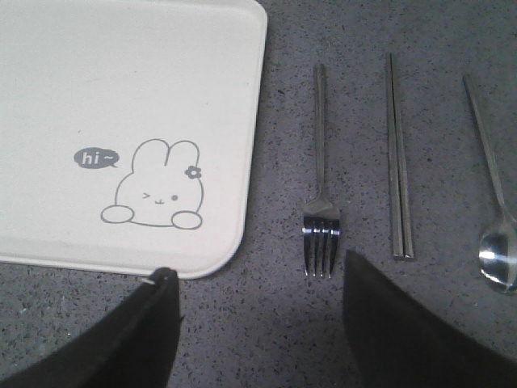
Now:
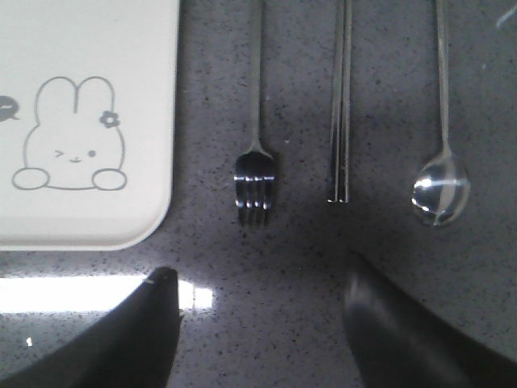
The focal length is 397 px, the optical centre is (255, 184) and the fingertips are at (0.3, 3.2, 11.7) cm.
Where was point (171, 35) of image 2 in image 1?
[250, 115]
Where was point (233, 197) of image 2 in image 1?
[298, 246]
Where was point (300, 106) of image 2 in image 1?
[360, 174]
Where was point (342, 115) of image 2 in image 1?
[400, 180]
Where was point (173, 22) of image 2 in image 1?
[252, 106]
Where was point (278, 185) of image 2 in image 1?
[342, 239]
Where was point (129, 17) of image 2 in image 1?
[218, 102]
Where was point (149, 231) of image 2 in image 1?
[216, 266]
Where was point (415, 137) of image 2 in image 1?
[471, 207]
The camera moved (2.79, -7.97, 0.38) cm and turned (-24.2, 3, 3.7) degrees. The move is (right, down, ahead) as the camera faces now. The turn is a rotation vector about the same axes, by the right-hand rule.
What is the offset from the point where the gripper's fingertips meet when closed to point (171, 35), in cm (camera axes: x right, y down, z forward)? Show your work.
Match in image 1: (250, 115)
Lens distortion: small
Without the rotation = (250, 115) rotated by (24.2, -3, -3.7) degrees = (214, -83)
Shift in y = -83 - 35 = -118 px
Pixels from centre = -83 - 184 = -267 px
Depth = (focal length × move down - pixels from centre × move ahead) / shift = (397 × (-7.97) - (-267) × 0.38) / (-118) = (-3164.09 - (-101.46)) / (-118) = -3062.63 / (-118) = 26.0 cm
Right of the camera = (x - centre x) × depth / focal length = (171 - 255) × 26.0 / 397 = -5.5 cm
Down from the camera = (y - centre y) × depth / focal length = (35 - 184) × 26.0 / 397 = -9.8 cm
Offset = (right, down, depth) - fingertips = (-5.5, -9.8, 26.0) - (0.3, 3.2, 11.7) = (-5.8, -13.0, 14.3) cm
If I closed now, would that point be between the fingertips? no
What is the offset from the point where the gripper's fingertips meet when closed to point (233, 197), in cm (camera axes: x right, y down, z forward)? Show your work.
Match in image 1: (298, 246)
Lens distortion: small
Without the rotation = (298, 246) rotated by (24.2, -3, -3.7) degrees = (276, 73)
Shift in y = 73 - 197 = -124 px
Pixels from centre = 73 - 184 = -111 px
Depth = (focal length × move down - pixels from centre × move ahead) / shift = (397 × (-7.97) - (-111) × 0.38) / (-124) = (-3164.09 - (-42.18)) / (-124) = -3121.91 / (-124) = 25.2 cm
Right of the camera = (x - centre x) × depth / focal length = (233 - 255) × 25.2 / 397 = -1.4 cm
Down from the camera = (y - centre y) × depth / focal length = (197 - 184) × 25.2 / 397 = 0.8 cm
Offset = (right, down, depth) - fingertips = (-1.4, 0.8, 25.2) - (0.3, 3.2, 11.7) = (-1.7, -2.4, 13.5) cm
If I closed now, would that point be between the fingertips? no
